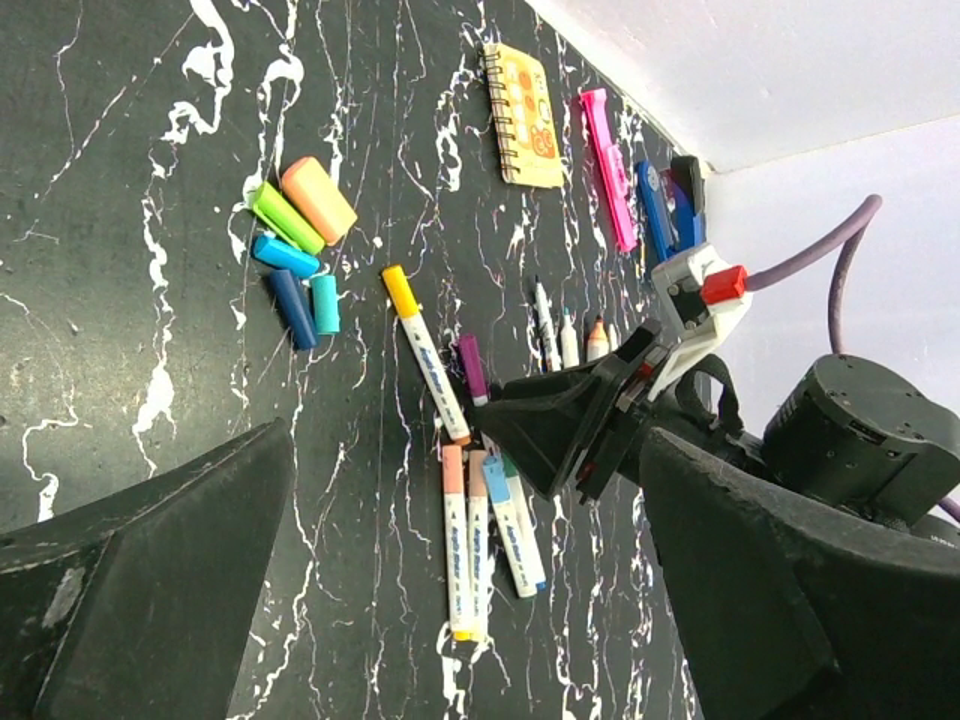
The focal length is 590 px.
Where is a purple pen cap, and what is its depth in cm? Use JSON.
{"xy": [468, 341], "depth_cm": 38.7}
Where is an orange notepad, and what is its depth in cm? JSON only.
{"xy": [515, 75], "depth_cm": 45.4}
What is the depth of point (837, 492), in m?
0.265
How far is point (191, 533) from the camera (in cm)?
9.8
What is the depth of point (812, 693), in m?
0.074
